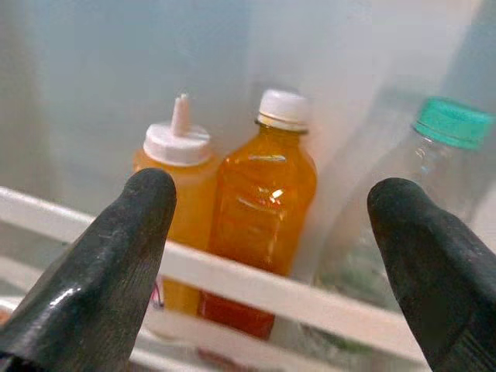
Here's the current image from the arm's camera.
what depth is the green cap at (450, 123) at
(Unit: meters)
The camera is 0.149 meters from the green cap at (450, 123).
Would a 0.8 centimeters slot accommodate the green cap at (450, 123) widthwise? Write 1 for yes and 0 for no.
0
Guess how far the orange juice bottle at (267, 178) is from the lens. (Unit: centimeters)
The orange juice bottle at (267, 178) sits about 17.6 centimeters away.
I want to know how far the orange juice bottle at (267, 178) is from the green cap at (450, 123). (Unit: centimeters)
Best guess: 9.4 centimeters.
